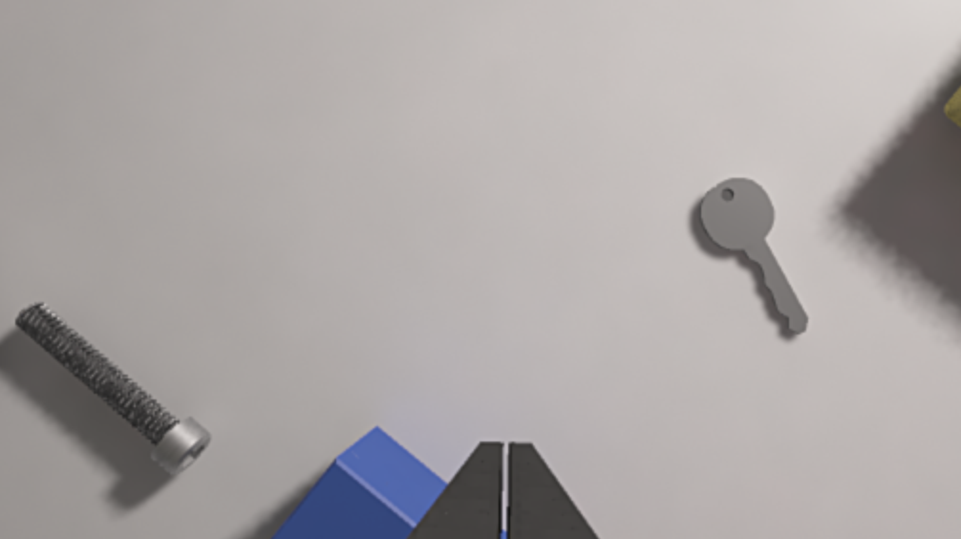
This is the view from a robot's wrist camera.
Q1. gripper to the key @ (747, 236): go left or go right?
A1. right

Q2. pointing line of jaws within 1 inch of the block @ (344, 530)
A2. no

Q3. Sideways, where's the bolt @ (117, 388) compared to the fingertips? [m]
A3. left by 0.115 metres

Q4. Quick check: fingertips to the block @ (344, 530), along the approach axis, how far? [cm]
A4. 1.4 centimetres

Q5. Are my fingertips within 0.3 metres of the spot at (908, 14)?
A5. yes

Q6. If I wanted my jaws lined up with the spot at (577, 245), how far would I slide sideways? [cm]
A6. right by 2.1 centimetres

